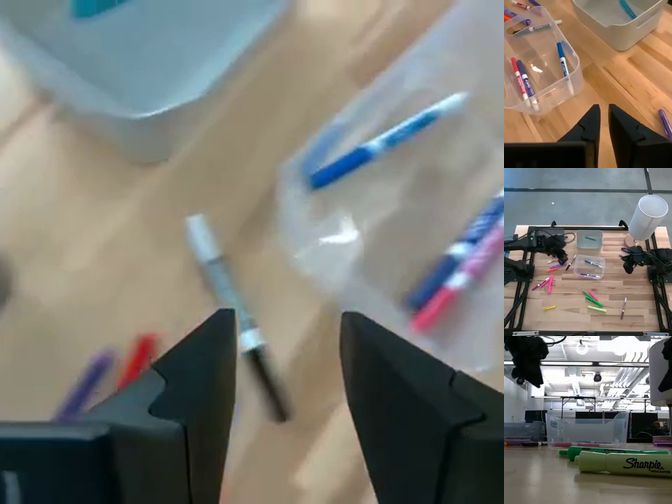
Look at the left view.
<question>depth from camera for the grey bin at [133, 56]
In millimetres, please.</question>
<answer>approx. 308 mm</answer>
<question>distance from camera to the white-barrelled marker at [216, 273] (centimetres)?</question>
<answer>approx. 27.8 cm</answer>
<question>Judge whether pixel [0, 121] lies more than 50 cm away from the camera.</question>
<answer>nope</answer>
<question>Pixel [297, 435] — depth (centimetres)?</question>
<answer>approx. 27.2 cm</answer>
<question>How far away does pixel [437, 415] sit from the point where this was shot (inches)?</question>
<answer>approx. 2.5 in</answer>
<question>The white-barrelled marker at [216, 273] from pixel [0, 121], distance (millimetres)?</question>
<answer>approx. 169 mm</answer>
